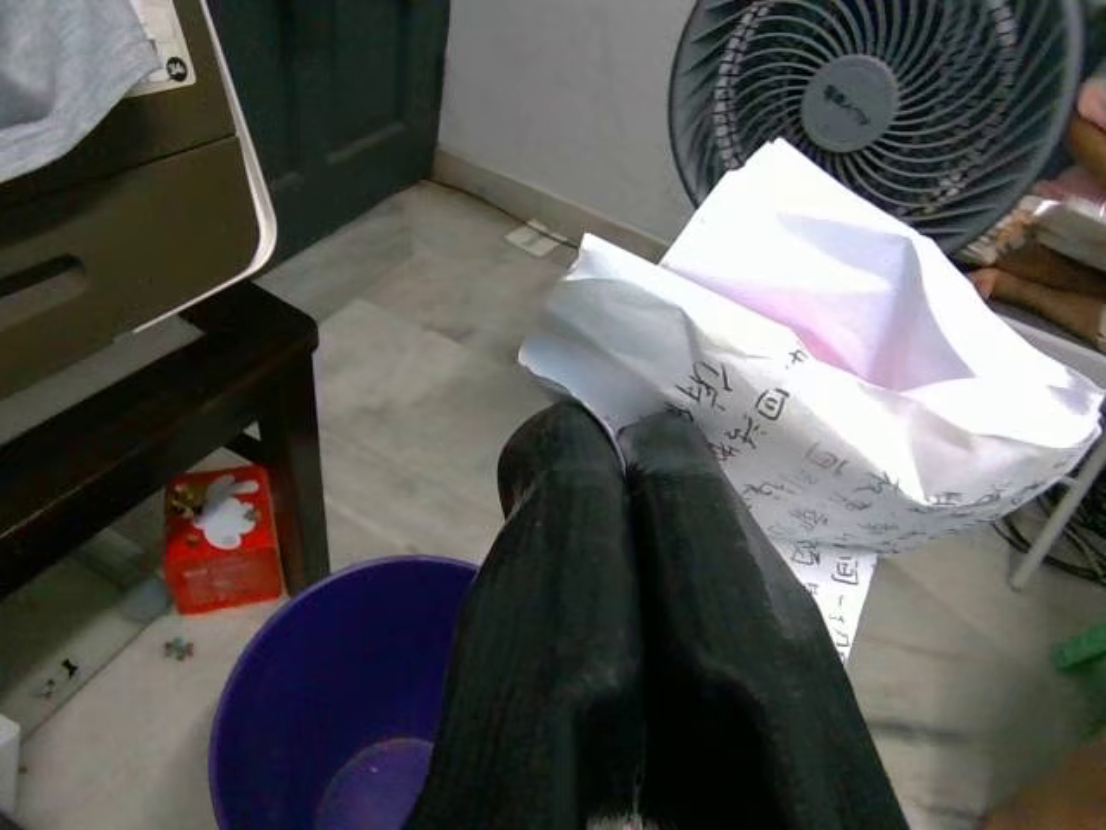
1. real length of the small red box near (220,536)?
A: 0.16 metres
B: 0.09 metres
A: 0.16 metres
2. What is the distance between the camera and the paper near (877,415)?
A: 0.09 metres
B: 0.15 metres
A: 0.09 metres
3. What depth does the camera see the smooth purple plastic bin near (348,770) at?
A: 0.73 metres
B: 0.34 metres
A: 0.73 metres
